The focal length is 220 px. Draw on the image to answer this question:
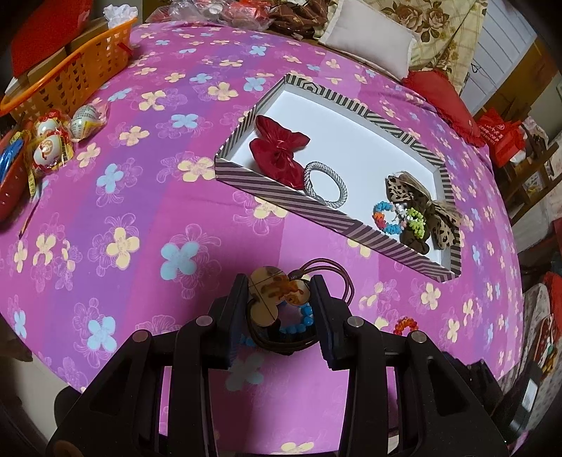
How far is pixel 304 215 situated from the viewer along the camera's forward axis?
220 millimetres

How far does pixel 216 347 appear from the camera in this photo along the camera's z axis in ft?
0.228

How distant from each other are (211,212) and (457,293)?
367 millimetres

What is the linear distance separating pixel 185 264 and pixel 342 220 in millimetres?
152

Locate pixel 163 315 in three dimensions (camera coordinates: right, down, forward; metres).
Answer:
(-0.099, 0.073, 0.158)

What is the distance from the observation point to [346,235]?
0.224 meters

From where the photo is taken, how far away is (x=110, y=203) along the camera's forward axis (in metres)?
0.181

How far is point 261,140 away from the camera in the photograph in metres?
0.197

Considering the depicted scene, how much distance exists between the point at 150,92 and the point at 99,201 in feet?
0.607

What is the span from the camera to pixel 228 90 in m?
0.282

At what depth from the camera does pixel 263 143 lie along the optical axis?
0.198 meters

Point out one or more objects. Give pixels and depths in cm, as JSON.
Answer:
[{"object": "striped cardboard tray", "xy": [316, 204], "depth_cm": 19.4}]

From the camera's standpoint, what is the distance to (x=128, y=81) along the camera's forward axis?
0.262 m

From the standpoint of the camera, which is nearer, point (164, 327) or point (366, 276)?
point (164, 327)

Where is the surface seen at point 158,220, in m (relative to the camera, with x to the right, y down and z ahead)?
(-0.117, -0.009, 0.189)

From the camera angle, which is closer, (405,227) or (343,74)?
(405,227)

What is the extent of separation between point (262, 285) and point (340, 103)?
0.322 metres

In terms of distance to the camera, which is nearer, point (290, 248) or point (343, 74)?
point (290, 248)
